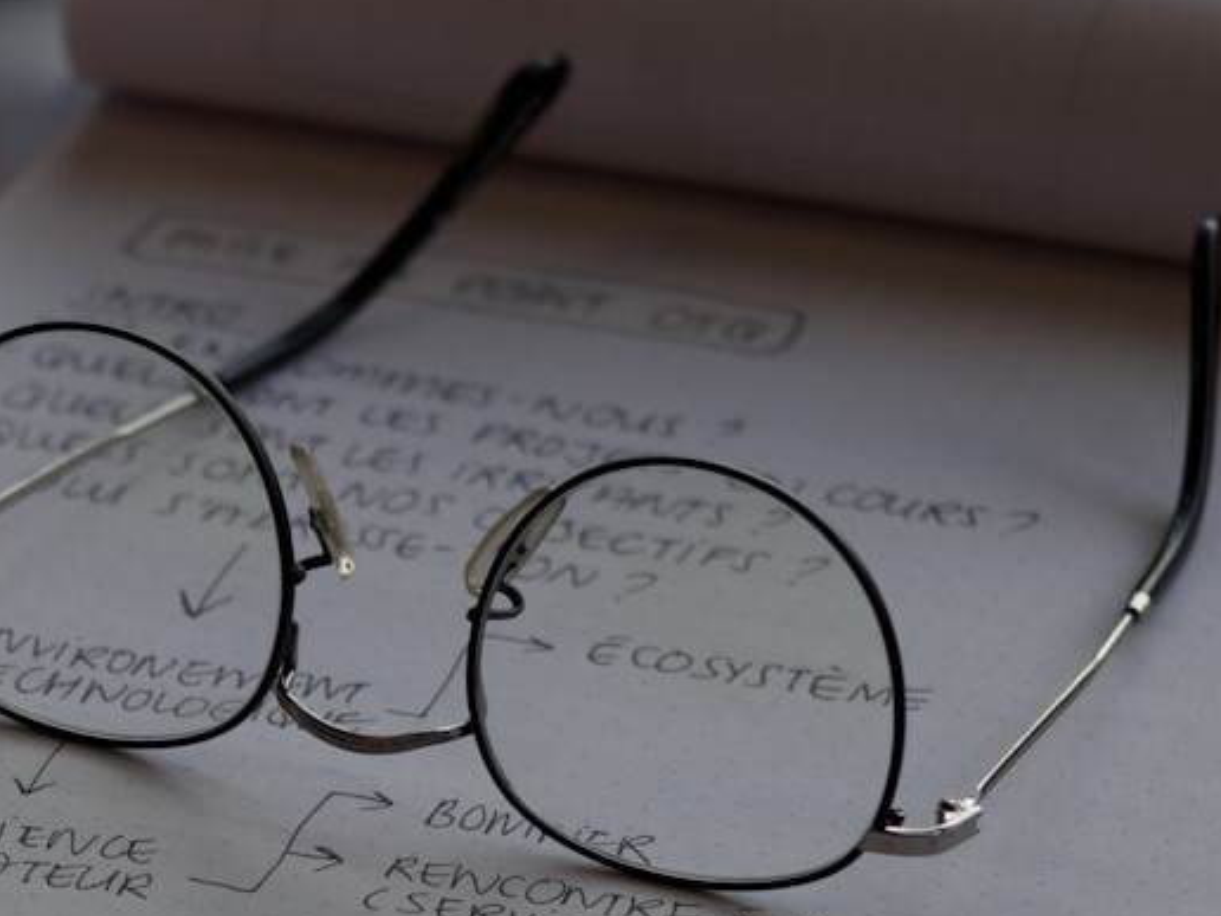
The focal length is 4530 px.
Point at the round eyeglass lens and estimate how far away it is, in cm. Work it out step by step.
Position in the image: (687, 675)
Edge pixels: (521, 529), (862, 829)
Span in pixels = √((862 − 521)² + (829 − 529)²) = 454 px
Physical span ≈ 4.9 cm
Depth = focal length × physical span / span in pixels = 4530 × 4.9 / 454 = 48.9 cm
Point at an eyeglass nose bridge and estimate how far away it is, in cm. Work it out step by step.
Position in the image: (289, 647)
Edge pixels: (294, 443), (365, 753)
Span in pixels = √((365 − 294)² + (753 − 443)²) = 318 px
Physical span ≈ 3.4 cm
Depth = focal length × physical span / span in pixels = 4530 × 3.4 / 318 = 48.4 cm
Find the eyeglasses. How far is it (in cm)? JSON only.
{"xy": [571, 628], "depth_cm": 49.9}
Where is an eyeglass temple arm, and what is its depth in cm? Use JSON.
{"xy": [299, 334], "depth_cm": 55.7}
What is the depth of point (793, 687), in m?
0.490
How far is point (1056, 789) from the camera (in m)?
0.477
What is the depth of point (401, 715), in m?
0.488
